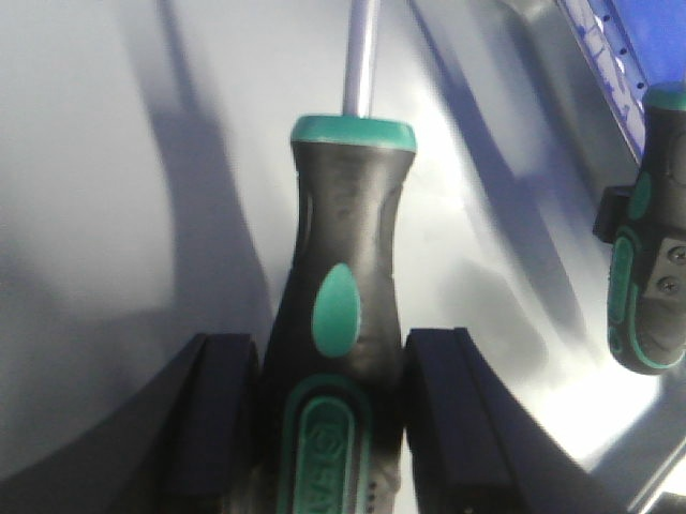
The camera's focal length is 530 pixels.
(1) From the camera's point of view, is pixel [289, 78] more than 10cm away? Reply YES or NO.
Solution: YES
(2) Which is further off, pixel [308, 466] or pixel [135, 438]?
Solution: pixel [308, 466]
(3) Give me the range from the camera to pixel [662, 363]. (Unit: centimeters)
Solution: 18.5cm
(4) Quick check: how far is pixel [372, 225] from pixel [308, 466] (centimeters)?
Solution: 4.5cm
